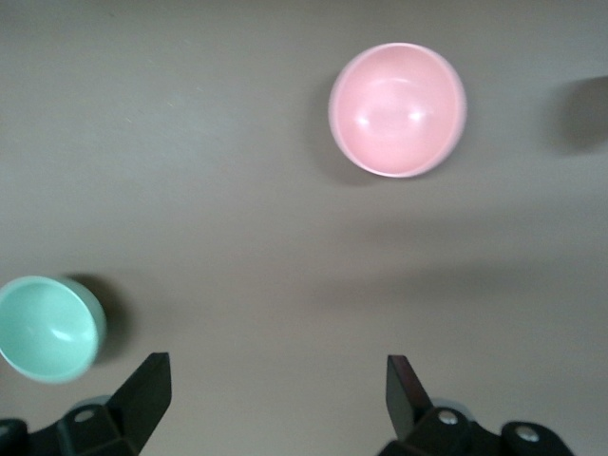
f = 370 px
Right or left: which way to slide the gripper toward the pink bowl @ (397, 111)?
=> right
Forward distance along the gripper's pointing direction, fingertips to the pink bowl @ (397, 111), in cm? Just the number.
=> 27.8
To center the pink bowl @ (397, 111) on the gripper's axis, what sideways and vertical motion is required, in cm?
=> 11.8 to the right and 16.4 up
